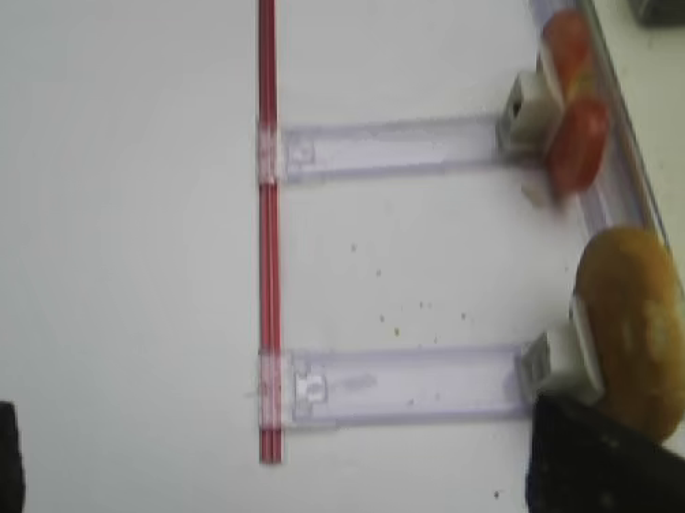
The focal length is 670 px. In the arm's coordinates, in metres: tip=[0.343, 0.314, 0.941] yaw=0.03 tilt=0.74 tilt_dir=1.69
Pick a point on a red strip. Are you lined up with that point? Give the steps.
Red strip: pixel (268, 193)
Spot straight below the gripper: (304, 502)
Gap right in the image ≈ -0.016 m
Gap up in the image ≈ 0.163 m
Image right, in the arm's axes = (cos(yaw), sin(yaw)) = (cos(0.03), sin(0.03)) = (1.000, 0.030)
Image up, in the arm's axes = (-sin(yaw), cos(yaw)) = (-0.030, 1.000)
Move = gap right × image right + gap up × image up = -0.016 × (1.000, 0.030) + 0.163 × (-0.030, 1.000) = (-0.021, 0.163) m
Target = tip + move = (0.343, 0.314) + (-0.021, 0.163) = (0.322, 0.477) m
Length of the move = √((-0.021)² + 0.163²) = 0.164 m
Lined up (within 0.02 m)? 0.164 ≥ 0.02, so no
